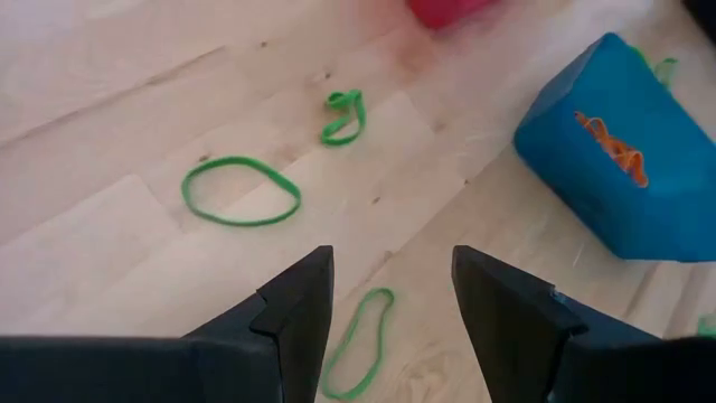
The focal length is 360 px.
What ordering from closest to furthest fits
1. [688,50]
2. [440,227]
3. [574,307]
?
[574,307], [440,227], [688,50]

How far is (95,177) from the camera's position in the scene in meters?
0.201

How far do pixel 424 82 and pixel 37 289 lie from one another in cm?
29.1

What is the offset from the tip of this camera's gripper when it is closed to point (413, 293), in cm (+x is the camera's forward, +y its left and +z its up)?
(14.6, -2.7, -4.3)

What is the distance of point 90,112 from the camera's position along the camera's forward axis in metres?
0.207

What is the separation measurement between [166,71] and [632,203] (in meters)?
0.354

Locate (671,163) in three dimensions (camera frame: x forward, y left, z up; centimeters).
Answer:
(36.3, -31.4, 4.2)

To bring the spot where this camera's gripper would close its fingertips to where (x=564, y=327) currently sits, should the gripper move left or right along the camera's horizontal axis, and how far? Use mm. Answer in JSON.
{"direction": "right", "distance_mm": 24}

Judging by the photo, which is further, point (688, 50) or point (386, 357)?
point (688, 50)

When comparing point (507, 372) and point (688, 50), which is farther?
point (688, 50)

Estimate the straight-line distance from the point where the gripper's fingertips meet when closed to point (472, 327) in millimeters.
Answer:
28

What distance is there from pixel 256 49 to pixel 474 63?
19.8 cm

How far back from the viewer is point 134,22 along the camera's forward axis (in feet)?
0.752

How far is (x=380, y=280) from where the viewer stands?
0.816 ft

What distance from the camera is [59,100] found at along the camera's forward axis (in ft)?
0.667

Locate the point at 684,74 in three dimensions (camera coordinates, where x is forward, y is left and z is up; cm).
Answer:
(48.2, -43.4, 17.5)

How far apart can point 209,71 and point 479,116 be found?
0.728 ft

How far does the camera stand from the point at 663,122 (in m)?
0.342

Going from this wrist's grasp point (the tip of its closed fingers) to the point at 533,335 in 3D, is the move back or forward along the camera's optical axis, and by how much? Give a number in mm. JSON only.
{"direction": "back", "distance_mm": 43}

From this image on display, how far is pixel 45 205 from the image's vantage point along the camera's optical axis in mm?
189

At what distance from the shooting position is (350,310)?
236mm

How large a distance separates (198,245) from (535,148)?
27.4 cm

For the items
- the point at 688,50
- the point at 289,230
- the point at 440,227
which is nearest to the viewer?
the point at 289,230

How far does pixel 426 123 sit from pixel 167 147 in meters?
0.191

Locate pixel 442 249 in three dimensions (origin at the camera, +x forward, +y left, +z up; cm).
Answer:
(27.3, -6.1, -3.3)

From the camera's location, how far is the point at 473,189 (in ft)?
0.978

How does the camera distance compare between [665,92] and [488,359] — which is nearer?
[488,359]
